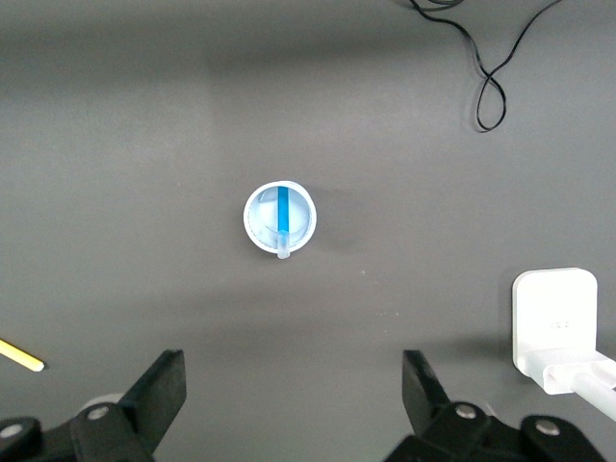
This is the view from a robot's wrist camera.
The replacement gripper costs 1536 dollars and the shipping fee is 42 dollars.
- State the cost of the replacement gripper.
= 1536 dollars
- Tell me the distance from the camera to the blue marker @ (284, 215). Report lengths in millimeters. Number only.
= 531
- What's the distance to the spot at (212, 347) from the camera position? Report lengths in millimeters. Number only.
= 602
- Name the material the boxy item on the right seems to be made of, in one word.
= Plastic
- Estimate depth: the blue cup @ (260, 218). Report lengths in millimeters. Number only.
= 538
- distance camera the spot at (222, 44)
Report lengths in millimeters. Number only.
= 530
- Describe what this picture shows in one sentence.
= A gripper's two black fingers face a grey surface with a round white container holding a blue stick-like item, a white device on the right, a looped black cable and part of a yellow stick on the left.
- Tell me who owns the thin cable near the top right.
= I can't tell who owns it from the photo.
